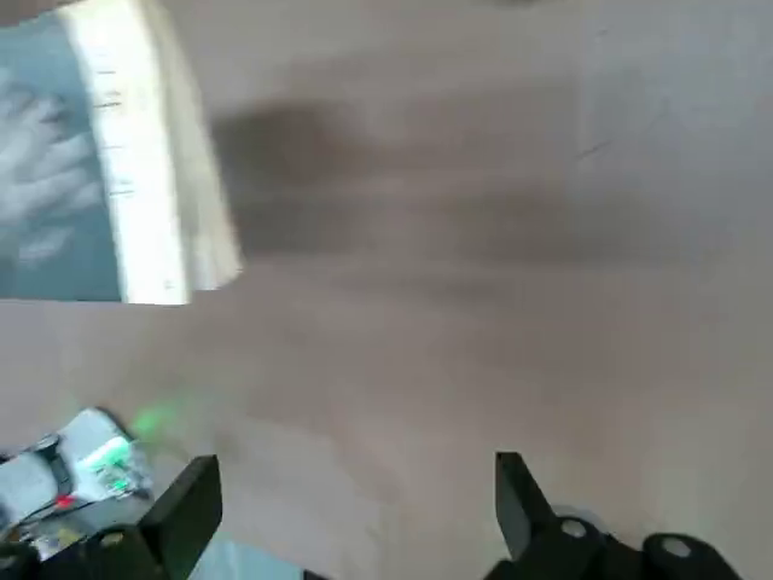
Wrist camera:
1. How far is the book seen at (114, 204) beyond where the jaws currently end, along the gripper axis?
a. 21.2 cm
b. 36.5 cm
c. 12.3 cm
a
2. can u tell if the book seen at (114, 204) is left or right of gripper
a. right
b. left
b
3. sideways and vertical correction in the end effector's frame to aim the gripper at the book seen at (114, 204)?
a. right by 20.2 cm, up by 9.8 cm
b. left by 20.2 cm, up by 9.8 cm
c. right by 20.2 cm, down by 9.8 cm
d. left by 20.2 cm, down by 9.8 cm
b
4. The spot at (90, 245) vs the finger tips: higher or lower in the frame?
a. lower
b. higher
b
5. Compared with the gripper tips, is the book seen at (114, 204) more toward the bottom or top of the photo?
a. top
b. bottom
a
